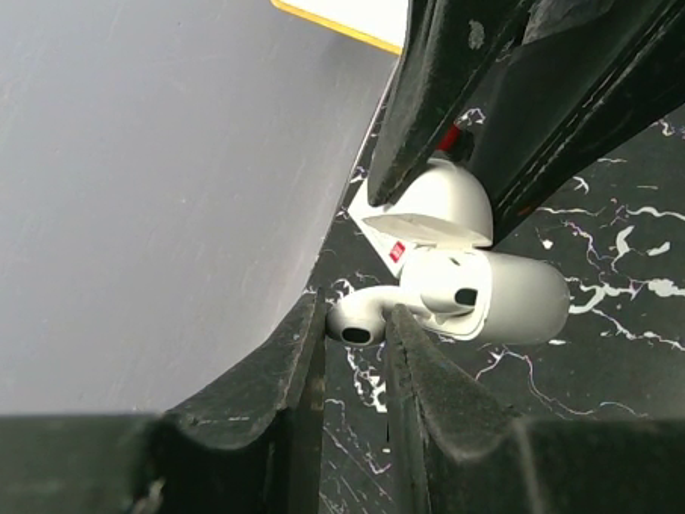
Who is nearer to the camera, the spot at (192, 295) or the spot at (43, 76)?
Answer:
the spot at (43, 76)
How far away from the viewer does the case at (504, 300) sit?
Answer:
126 mm
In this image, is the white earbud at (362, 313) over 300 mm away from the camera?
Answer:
no
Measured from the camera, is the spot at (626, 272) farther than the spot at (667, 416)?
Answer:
yes
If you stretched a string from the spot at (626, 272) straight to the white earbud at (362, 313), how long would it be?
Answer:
206 mm
